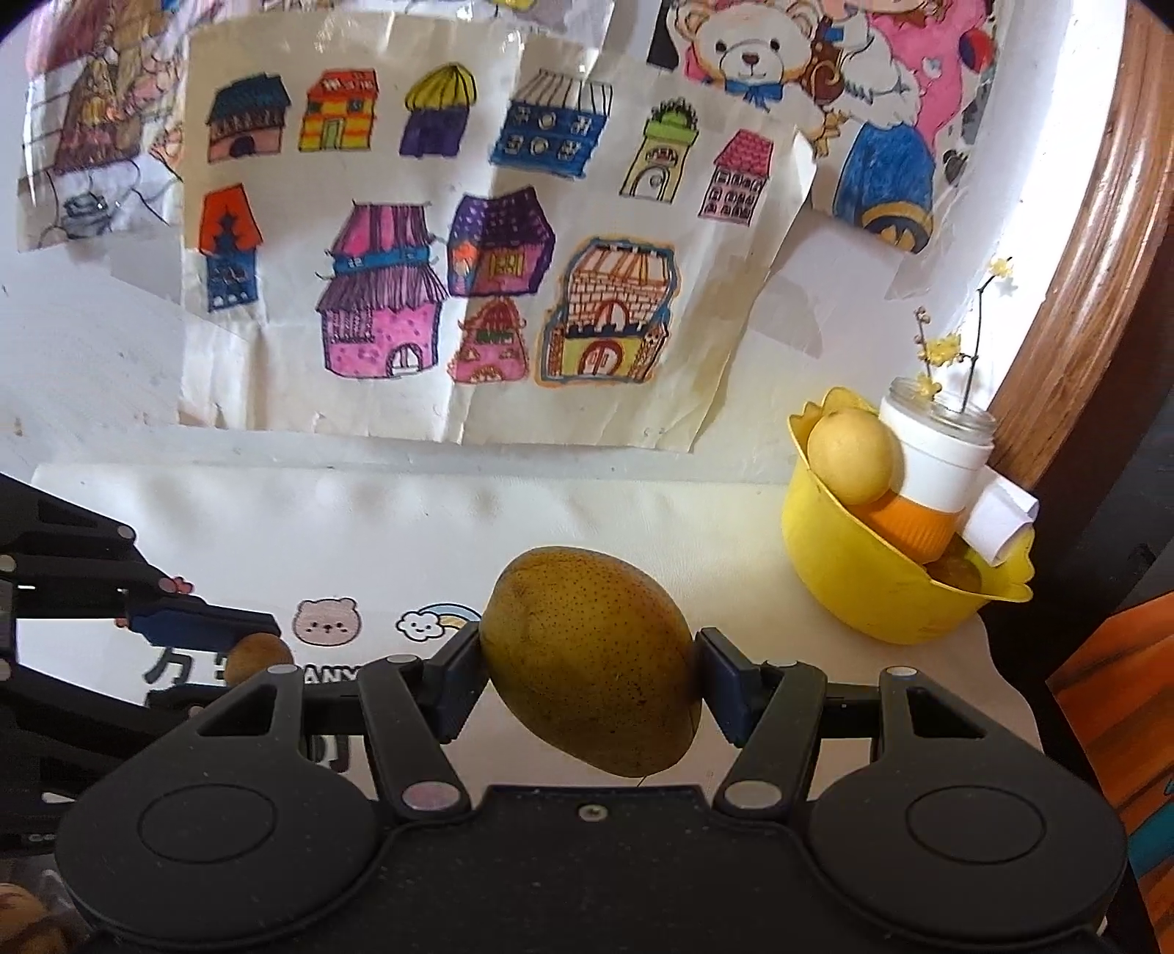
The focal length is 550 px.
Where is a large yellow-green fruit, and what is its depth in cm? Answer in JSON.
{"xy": [591, 660], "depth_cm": 11.2}
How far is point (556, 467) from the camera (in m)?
0.406
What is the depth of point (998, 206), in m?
0.310
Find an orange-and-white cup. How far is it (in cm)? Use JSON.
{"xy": [924, 500], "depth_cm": 30.3}
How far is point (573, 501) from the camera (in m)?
0.397
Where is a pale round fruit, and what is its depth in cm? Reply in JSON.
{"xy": [855, 456], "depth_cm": 29.0}
